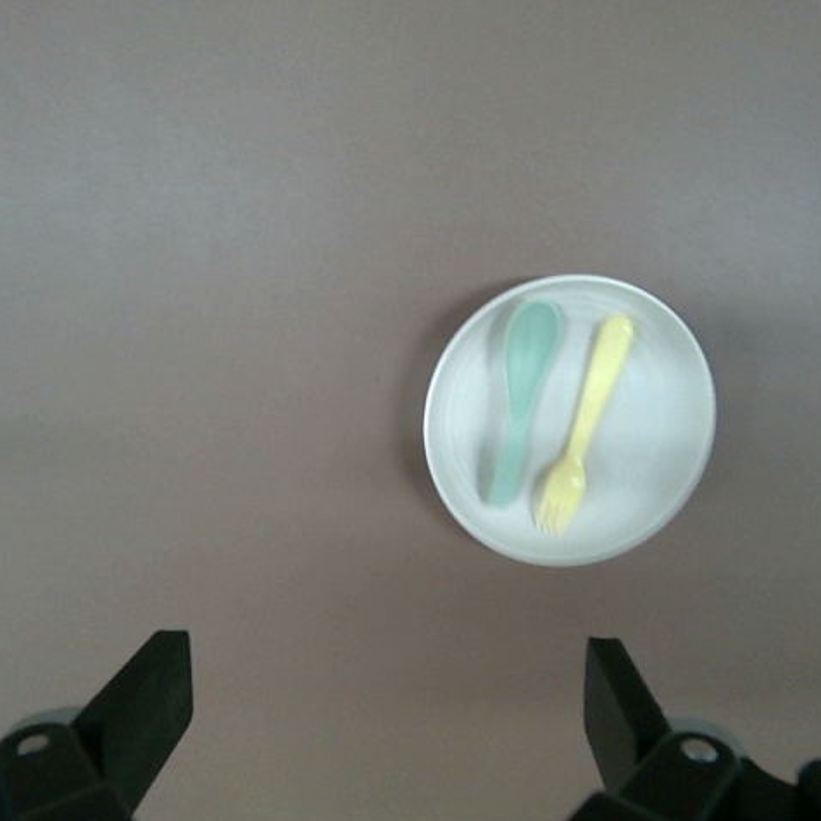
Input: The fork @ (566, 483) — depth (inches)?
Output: Roughly 18.7 inches.
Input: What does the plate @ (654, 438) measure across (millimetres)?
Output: 203 millimetres wide.
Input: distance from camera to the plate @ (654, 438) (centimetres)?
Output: Maybe 48.2 centimetres.
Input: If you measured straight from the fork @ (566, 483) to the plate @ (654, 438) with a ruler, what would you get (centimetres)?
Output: The distance is about 7.2 centimetres.
